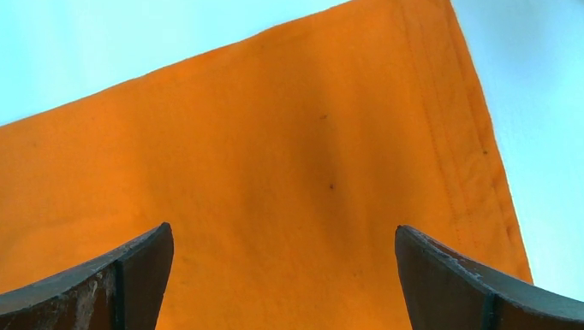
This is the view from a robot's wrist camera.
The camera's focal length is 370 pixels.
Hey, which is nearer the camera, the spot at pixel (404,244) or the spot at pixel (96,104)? spot at pixel (404,244)
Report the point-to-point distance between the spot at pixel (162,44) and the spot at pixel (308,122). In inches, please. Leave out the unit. 4.1
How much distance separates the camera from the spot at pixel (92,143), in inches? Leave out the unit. 9.4
